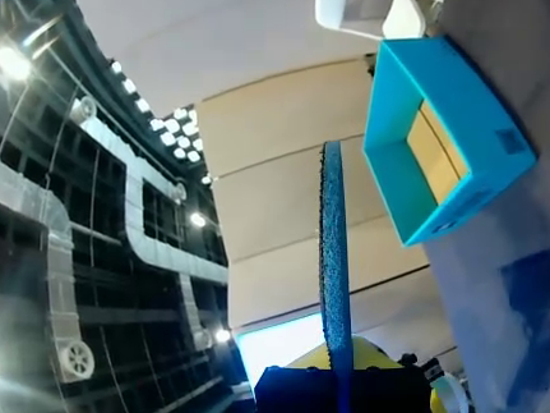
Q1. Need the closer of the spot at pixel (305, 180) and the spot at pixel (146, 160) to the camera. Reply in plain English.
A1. Between the spot at pixel (146, 160) and the spot at pixel (305, 180), the nearer to the camera turns out to be the spot at pixel (305, 180).

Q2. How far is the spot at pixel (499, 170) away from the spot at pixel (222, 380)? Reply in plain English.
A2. The direct distance between the spot at pixel (499, 170) and the spot at pixel (222, 380) works out to 7.09 m.

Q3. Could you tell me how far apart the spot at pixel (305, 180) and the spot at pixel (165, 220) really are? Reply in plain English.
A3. The direct distance between the spot at pixel (305, 180) and the spot at pixel (165, 220) works out to 4.45 m.

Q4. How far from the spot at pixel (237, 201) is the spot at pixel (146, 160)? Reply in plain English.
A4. Taking depth into account, the spot at pixel (146, 160) and the spot at pixel (237, 201) are 4.02 m apart.

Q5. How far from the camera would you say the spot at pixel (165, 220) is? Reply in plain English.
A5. In this image, the depth of the spot at pixel (165, 220) is roughly 5.82 m.

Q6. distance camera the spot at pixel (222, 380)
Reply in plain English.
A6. As far as I can tell, the spot at pixel (222, 380) is 5.64 m from the camera.

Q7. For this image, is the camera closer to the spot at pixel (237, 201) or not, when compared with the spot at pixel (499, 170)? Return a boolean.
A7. False

